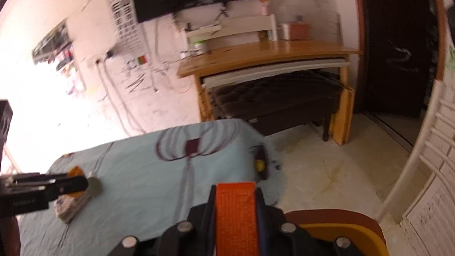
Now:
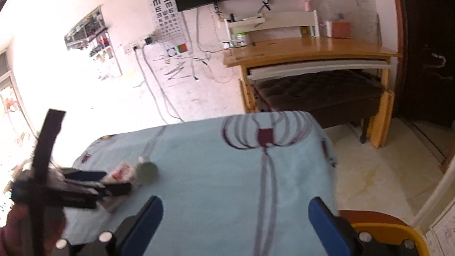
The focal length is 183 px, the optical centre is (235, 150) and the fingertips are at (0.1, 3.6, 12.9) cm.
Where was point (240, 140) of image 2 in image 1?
[169, 152]
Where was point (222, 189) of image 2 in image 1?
[148, 199]
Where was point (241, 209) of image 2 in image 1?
[161, 217]
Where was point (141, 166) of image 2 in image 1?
[90, 181]
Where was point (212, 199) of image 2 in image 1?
[139, 208]
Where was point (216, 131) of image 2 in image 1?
[151, 145]
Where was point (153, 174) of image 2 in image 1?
[99, 187]
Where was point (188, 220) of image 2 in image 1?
[120, 227]
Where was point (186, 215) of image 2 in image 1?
[119, 222]
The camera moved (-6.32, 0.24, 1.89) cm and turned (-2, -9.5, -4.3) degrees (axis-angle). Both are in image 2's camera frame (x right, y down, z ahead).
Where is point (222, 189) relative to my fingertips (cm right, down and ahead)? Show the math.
Same point in image 1: (148, 199)
Lens distortion: too large to triangulate
Depth ~ 20.5 cm
Right of the camera = (x - centre x) * depth / focal length = (222 - 235) * 20.5 / 183 = -1.5 cm
Down from the camera = (y - centre y) * depth / focal length = (189 - 150) * 20.5 / 183 = 4.4 cm
Offset = (right, down, depth) - fingertips = (-1.5, 4.4, 20.5) - (0.1, 3.6, 12.9) = (-1.6, 0.8, 7.6) cm
Between the fingers? no
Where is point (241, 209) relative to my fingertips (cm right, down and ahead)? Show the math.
Same point in image 1: (161, 217)
Lens distortion: too large to triangulate
Depth ~ 17.8 cm
Right of the camera ~ 0.7 cm
Down from the camera ~ 6.0 cm
Offset = (right, down, depth) - fingertips = (0.7, 6.0, 17.8) - (0.1, 3.6, 12.9) = (0.6, 2.4, 4.9) cm
Between the fingers? no
